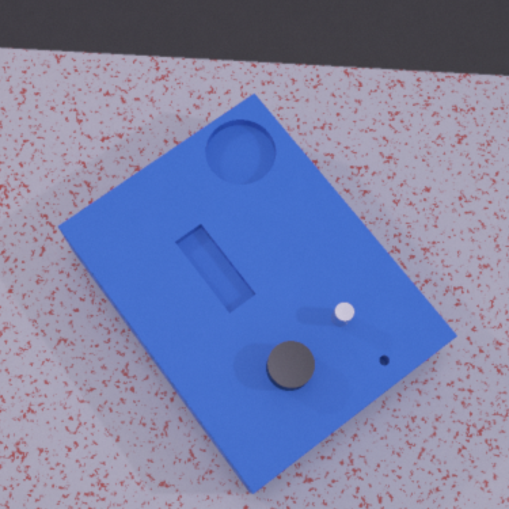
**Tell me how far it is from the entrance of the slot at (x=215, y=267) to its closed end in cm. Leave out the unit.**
0.7

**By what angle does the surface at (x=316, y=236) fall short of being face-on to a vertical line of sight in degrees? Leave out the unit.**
0

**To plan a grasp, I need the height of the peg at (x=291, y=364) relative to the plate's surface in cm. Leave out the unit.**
1.4

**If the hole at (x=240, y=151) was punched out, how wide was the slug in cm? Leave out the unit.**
4.3

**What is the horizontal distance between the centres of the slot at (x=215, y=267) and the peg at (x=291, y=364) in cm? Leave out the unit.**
7.2

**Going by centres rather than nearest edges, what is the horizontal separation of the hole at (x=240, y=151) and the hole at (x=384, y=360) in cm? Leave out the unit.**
15.0

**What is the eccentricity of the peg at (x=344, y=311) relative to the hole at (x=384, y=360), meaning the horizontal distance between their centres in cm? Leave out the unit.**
3.4

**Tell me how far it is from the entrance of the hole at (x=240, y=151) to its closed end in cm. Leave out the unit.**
0.7

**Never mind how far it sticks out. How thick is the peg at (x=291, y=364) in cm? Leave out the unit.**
2.6

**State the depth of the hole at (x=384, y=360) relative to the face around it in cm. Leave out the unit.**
1.1

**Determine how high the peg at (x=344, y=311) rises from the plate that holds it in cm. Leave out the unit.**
1.6

